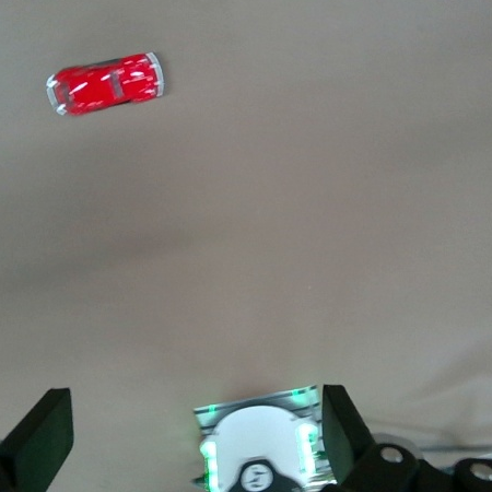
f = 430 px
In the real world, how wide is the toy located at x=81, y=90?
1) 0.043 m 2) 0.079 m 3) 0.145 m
1
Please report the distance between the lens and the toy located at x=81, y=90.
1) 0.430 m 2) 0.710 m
1
